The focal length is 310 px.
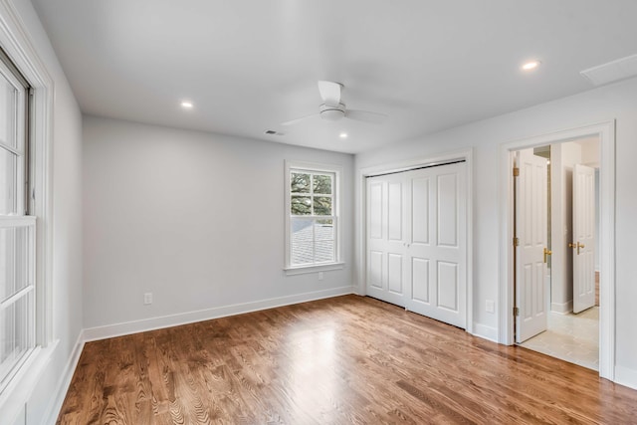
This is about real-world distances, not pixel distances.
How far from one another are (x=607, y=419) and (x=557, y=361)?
884 mm

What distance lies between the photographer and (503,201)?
10.8ft

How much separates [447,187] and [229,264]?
3041 millimetres

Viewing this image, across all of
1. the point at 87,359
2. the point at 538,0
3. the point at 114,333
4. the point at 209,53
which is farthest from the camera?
the point at 114,333

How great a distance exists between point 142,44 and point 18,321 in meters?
1.80

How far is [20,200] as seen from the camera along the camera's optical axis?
70.4 inches

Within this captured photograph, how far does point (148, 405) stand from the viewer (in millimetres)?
2205

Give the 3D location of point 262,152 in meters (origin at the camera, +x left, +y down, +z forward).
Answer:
(0.82, -0.87, 4.46)

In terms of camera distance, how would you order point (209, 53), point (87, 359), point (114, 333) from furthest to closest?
point (114, 333) > point (87, 359) > point (209, 53)

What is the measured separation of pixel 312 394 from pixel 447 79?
2696 millimetres

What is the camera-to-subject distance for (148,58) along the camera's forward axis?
2164mm

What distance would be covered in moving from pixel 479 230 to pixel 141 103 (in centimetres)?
383

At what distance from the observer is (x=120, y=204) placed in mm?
3516

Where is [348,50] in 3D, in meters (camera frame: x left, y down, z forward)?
(-0.20, -1.08, 2.05)

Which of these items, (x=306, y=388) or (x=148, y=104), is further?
(x=148, y=104)

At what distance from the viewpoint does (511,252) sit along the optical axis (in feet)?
10.8

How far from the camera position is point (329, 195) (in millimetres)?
5227

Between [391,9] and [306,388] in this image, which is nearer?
[391,9]

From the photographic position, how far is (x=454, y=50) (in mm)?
2045

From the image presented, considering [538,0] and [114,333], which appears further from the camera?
[114,333]

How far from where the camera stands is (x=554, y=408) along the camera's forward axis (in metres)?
2.15

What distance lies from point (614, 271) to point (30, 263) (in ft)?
13.7

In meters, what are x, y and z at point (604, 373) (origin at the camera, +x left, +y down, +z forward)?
(-2.36, 1.33, 2.53)
